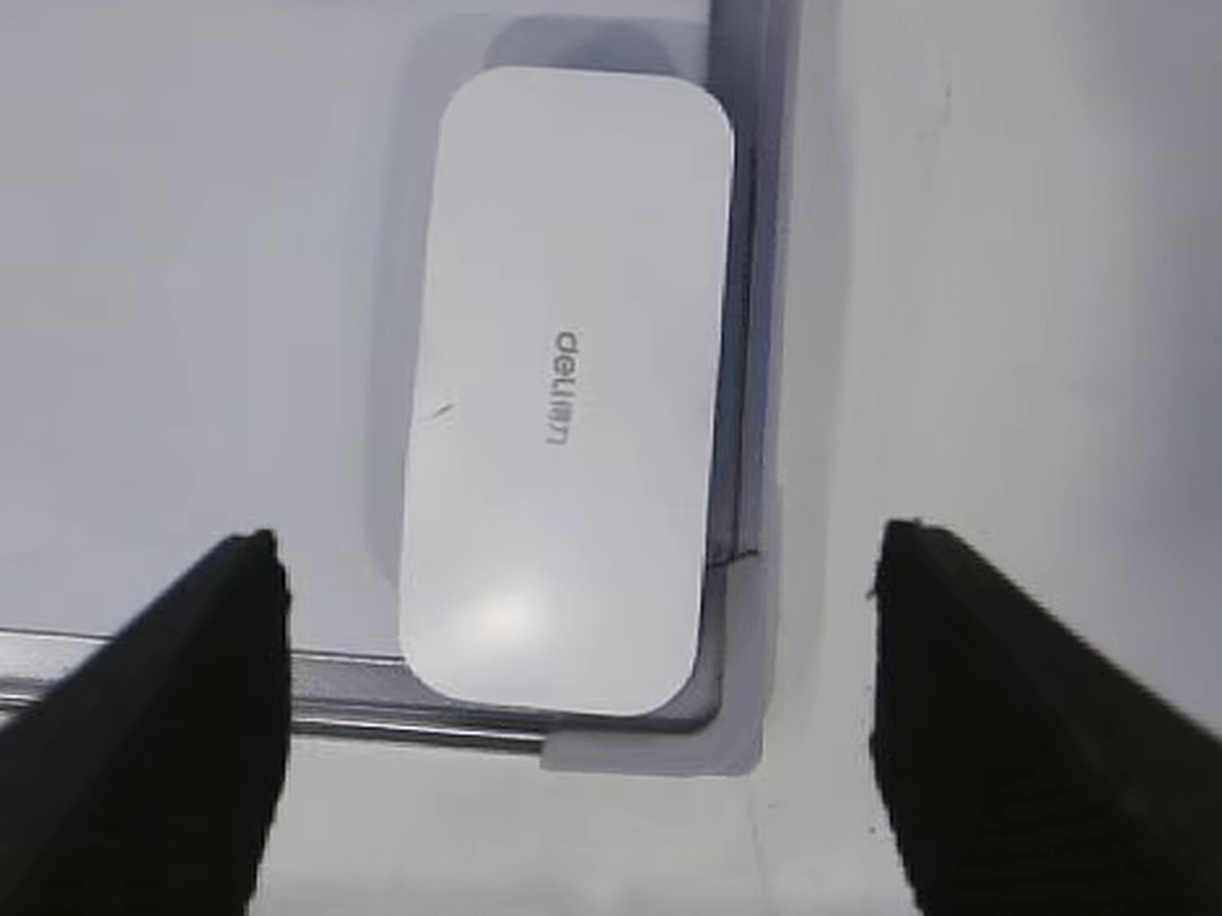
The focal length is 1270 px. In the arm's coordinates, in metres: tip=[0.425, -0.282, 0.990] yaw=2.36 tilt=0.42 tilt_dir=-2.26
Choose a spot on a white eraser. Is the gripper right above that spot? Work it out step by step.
White eraser: at (561, 390)
Spot straight below the gripper: (591, 461)
Error right in the image: about -0.006 m
Error up in the image: about 0.014 m
Image right, in the arm's axes = (cos(yaw), sin(yaw)) = (cos(2.36), sin(2.36)) = (-0.710, 0.704)
Image up, in the arm's axes = (-sin(yaw), cos(yaw)) = (-0.704, -0.710)
Move = error right * image right + error up * image up = -0.006 * (-0.710, 0.704) + 0.014 * (-0.704, -0.710) = (-0.006, -0.014) m
Target = tip + move = (0.425, -0.282) + (-0.006, -0.014) = (0.419, -0.296) m
Length of the move = sqrt((-0.006)^2 + (-0.014)^2) = 0.015 m
Lined up (within 0.02 m)? 0.015 < 0.02, so yes
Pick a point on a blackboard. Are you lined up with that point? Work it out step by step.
Blackboard: at (143, 284)
Spot straight below the gripper: (591, 461)
Error right in the image: about -0.105 m
Error up in the image: about 0.038 m
Image right, in the arm's axes = (cos(yaw), sin(yaw)) = (cos(2.36), sin(2.36)) = (-0.710, 0.704)
Image up, in the arm's axes = (-sin(yaw), cos(yaw)) = (-0.704, -0.710)
Move = error right * image right + error up * image up = -0.105 * (-0.710, 0.704) + 0.038 * (-0.704, -0.710) = (0.048, -0.101) m
Target = tip + move = (0.425, -0.282) + (0.048, -0.101) = (0.473, -0.383) m
Length of the move = sqrt(0.048^2 + (-0.101)^2) = 0.112 m
Lined up (within 0.02 m)? 0.112 >= 0.02, so no
